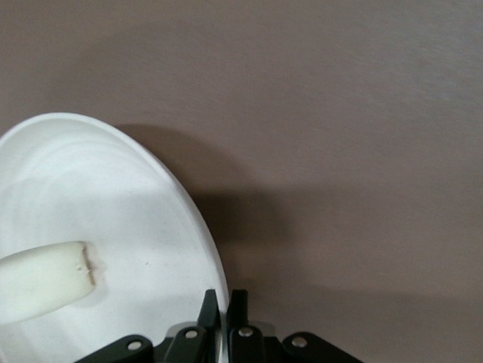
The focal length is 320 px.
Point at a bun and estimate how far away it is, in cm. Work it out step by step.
Position in the image: (42, 279)
Edges: (28, 250), (47, 312)
Apparent size = sqrt((47 - 28)^2 + (312 - 250)^2) = 65 px
Physical size: about 3.7 cm
Distance = focal length * physical size / apparent size = 320 * 3.7 / 65 = 18.2 cm
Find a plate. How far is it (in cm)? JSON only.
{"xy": [105, 206], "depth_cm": 17.8}
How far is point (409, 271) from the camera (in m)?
0.160
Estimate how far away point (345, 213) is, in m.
0.165
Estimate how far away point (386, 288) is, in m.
0.164
